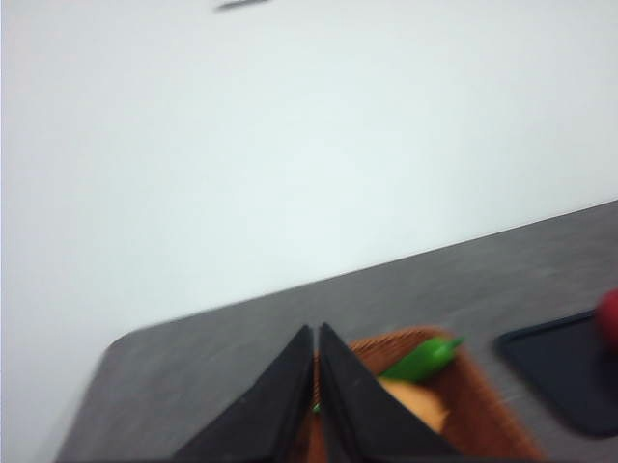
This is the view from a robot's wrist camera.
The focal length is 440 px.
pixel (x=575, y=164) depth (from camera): 83.3 centimetres
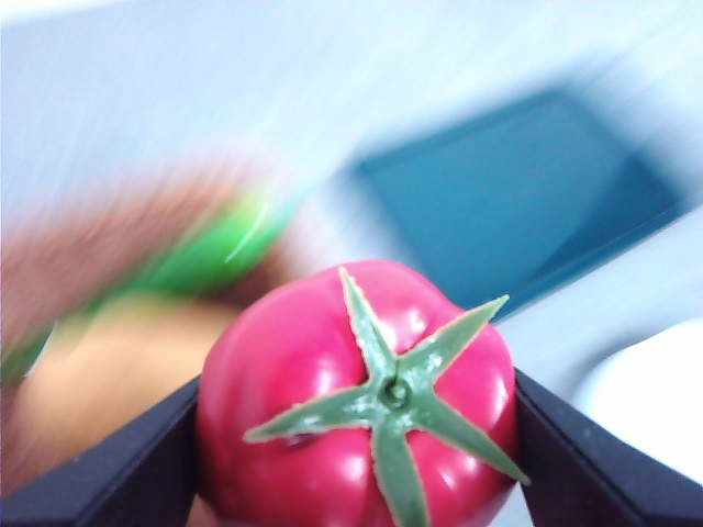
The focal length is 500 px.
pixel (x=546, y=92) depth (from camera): 44.0 centimetres
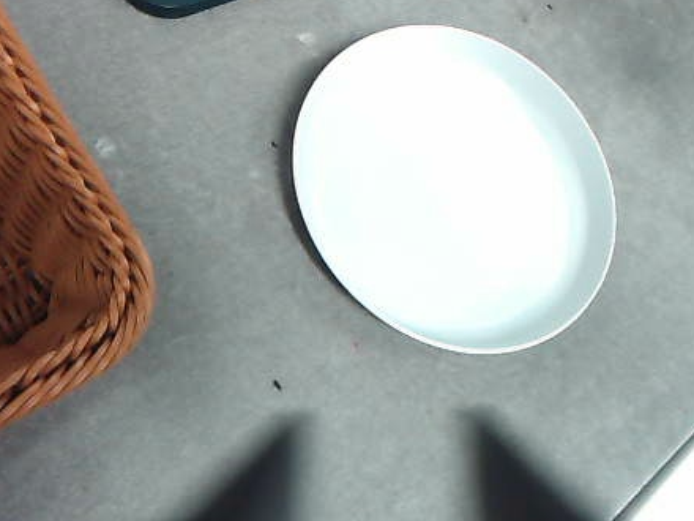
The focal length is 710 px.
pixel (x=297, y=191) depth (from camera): 34.9 centimetres
